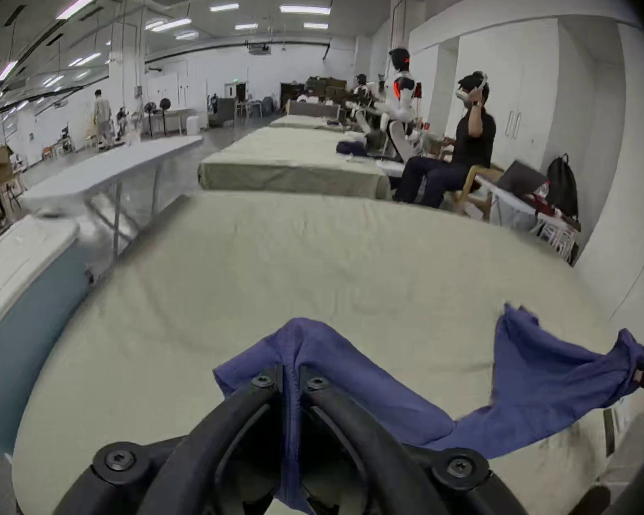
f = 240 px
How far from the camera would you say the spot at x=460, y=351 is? 0.413 metres
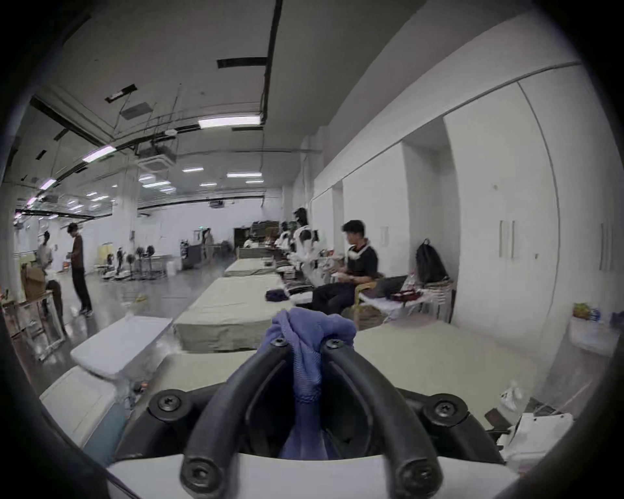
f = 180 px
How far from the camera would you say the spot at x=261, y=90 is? 3.661 metres
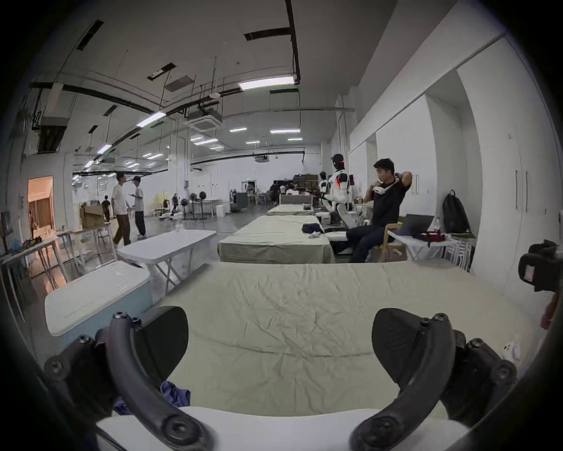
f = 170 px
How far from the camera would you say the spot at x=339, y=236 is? 2.303 metres
